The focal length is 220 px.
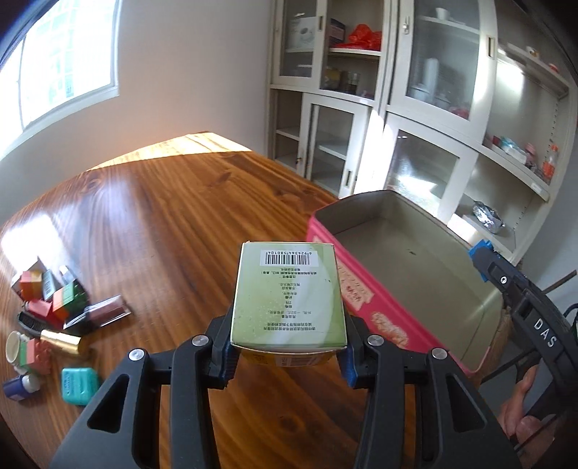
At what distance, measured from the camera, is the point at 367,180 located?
40.68 inches

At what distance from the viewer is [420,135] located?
2.336 ft

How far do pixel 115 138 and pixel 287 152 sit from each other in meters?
1.189

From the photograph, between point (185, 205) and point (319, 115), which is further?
point (319, 115)

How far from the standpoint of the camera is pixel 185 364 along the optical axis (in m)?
0.062

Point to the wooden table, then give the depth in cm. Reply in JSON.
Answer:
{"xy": [162, 217], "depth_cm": 32.1}

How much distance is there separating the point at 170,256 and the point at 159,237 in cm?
4.9

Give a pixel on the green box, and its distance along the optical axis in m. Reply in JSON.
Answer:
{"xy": [289, 296], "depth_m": 0.088}

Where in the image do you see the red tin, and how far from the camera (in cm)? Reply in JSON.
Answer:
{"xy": [365, 303], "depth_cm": 20.0}

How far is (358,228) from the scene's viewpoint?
12.82 inches

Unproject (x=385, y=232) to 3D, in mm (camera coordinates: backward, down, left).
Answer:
(-325, -13, -159)

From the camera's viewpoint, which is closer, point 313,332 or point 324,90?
point 313,332

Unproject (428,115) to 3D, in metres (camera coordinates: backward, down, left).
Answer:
(-0.640, -0.496, -0.568)

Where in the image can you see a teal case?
(79, 385)

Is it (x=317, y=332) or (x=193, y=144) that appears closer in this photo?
(x=317, y=332)

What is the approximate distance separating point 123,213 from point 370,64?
4.210ft

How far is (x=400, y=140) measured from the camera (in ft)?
2.642

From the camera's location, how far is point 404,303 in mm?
226

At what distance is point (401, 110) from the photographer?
718 millimetres

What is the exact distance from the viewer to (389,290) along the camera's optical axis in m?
0.242

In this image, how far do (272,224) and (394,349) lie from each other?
10.55 inches
